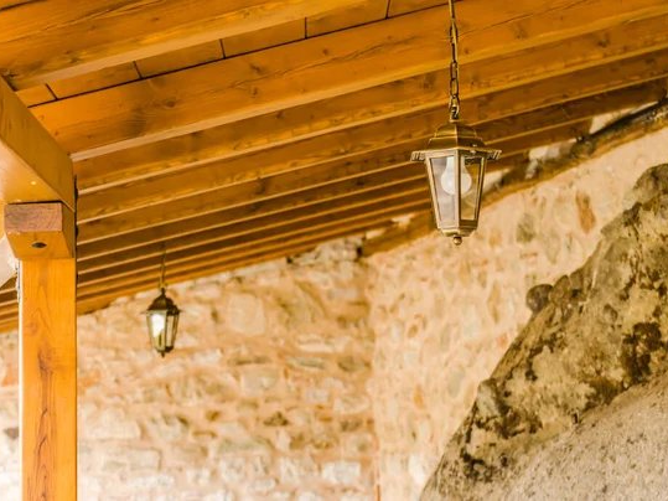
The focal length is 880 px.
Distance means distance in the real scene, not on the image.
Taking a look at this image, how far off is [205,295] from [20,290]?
11.1 ft

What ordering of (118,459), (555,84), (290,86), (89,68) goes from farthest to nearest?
(118,459) > (555,84) > (290,86) > (89,68)

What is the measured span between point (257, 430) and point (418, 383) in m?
1.27

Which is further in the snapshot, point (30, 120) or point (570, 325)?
point (570, 325)

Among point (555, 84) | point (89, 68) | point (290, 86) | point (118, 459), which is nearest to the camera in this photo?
point (89, 68)

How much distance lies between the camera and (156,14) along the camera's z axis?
83.3 inches

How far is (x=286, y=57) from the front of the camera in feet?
8.93

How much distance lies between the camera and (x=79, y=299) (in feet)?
18.4

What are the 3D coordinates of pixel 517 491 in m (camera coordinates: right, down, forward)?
(0.72, 0.95, 3.49)

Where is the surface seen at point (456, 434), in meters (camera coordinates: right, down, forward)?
(0.60, 0.90, 4.32)

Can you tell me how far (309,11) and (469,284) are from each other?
9.64ft

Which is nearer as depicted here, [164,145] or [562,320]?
[164,145]

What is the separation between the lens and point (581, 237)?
3.94 m

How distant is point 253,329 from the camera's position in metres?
6.12

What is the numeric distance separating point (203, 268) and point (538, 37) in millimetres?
3577

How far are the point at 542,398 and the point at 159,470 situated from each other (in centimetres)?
312

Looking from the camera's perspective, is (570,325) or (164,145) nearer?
(164,145)

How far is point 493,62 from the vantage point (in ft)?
10.1

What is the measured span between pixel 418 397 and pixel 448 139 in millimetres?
3401

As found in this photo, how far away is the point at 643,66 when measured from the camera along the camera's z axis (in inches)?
132

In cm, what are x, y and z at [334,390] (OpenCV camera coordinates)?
(0, 97, 613)

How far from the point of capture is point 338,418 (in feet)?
20.1

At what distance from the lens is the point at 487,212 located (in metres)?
4.75
